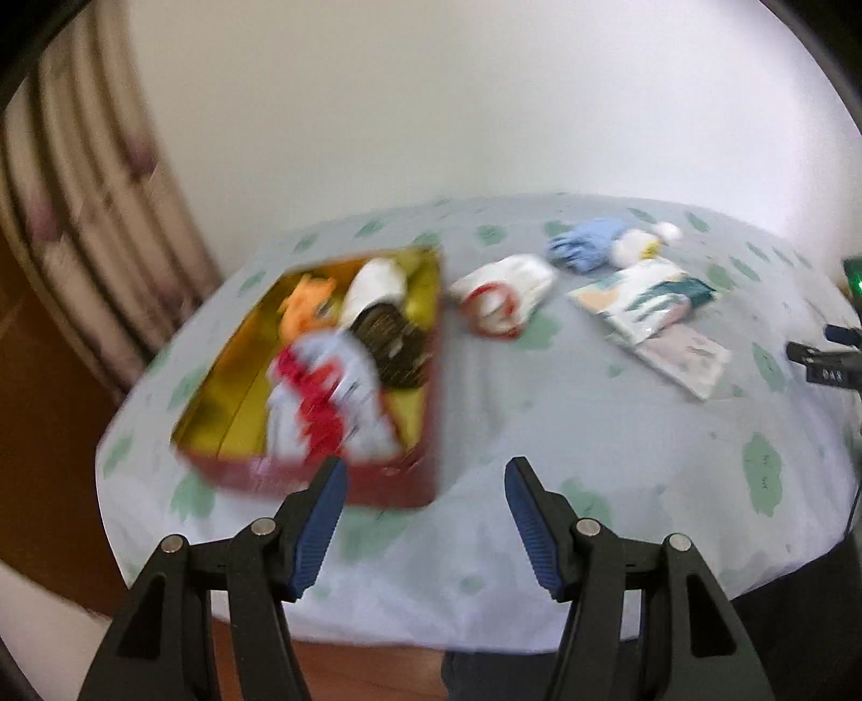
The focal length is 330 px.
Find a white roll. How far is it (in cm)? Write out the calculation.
Pixel: (376, 284)
Edge pixels: (343, 300), (406, 274)
Span in pixels = √((406 - 343)² + (300 - 274)²) = 68 px
True span ≈ 6.6 cm
Depth = focal length × true span / span in pixels = 330 × 6.6 / 68 = 32.0 cm
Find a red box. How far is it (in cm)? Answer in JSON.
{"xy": [376, 485], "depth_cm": 15.7}
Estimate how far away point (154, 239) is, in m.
0.539
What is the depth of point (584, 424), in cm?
19.6
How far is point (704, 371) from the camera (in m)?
0.184
